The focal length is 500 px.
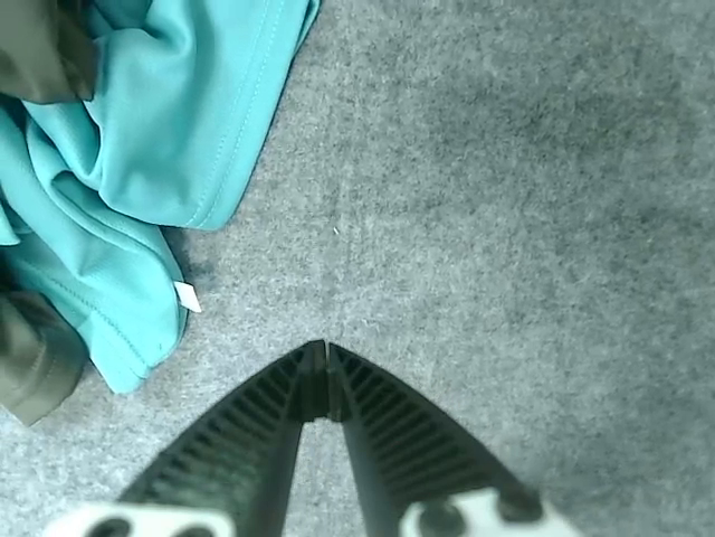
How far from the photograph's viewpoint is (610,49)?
20.2 cm

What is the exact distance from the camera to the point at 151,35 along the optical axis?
0.194m

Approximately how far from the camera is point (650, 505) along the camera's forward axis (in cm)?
24.5

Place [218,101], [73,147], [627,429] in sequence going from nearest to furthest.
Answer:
[73,147] < [218,101] < [627,429]

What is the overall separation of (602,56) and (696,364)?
0.467 feet

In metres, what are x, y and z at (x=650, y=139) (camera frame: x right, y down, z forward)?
(0.121, -0.054, 0.209)

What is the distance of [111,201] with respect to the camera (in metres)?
0.195

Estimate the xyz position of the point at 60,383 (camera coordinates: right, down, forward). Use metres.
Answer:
(-0.131, 0.050, 0.225)

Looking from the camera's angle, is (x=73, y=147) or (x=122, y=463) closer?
(x=73, y=147)

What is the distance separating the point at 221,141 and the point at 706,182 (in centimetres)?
20.4

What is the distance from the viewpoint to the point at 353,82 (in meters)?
0.209

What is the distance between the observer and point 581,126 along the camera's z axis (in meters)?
0.209

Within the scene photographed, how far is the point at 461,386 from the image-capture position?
237mm

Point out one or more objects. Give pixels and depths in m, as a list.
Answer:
- teal shirt (169, 124): 0.196 m
- dark cloth (34, 358): 0.213 m

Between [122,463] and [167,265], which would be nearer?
[167,265]

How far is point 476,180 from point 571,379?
10.2cm

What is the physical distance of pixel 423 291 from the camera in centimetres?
22.8
